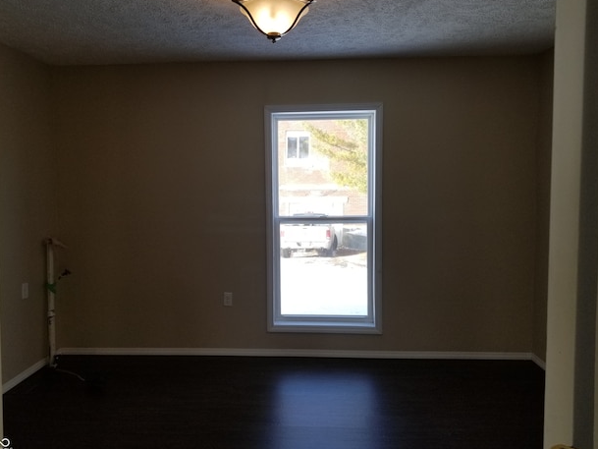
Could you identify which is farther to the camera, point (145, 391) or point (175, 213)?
point (175, 213)

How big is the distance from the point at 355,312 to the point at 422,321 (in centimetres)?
59

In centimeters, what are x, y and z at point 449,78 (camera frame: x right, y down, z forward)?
(129, -126, 331)

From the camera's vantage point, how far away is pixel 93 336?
358 centimetres

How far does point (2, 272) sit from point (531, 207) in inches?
168

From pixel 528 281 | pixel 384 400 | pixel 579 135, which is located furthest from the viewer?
pixel 528 281

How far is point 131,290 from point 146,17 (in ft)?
7.51

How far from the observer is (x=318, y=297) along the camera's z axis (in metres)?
3.62

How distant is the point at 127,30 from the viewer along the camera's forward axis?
2718 mm

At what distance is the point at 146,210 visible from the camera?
3498mm

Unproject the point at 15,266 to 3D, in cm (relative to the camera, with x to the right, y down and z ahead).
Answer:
(-223, 33, 302)

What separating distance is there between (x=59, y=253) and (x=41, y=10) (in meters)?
2.06

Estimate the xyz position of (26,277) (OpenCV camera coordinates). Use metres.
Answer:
(-2.23, 0.43, 3.15)

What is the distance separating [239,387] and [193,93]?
250 centimetres

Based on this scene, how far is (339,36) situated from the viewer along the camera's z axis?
2.86m

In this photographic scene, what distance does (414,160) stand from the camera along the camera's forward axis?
11.0 ft

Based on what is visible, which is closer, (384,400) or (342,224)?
(384,400)

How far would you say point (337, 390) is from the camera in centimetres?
292

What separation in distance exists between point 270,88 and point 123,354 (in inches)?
109

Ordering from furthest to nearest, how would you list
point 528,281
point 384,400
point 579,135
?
point 528,281
point 384,400
point 579,135

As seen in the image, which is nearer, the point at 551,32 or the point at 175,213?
the point at 551,32

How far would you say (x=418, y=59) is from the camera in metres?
3.31

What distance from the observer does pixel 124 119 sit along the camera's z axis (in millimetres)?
3452
